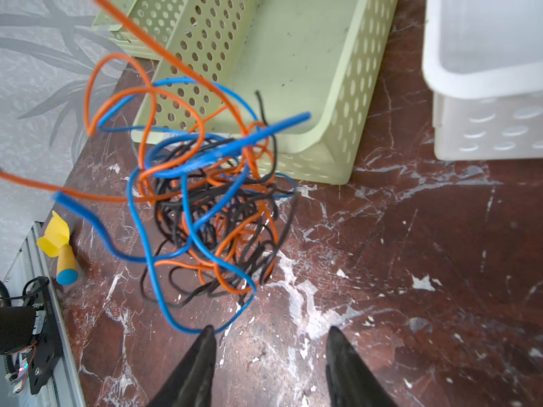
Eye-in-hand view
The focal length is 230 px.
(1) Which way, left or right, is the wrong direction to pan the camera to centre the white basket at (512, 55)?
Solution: Left
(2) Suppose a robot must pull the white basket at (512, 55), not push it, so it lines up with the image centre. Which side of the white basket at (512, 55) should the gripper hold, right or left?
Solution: Left
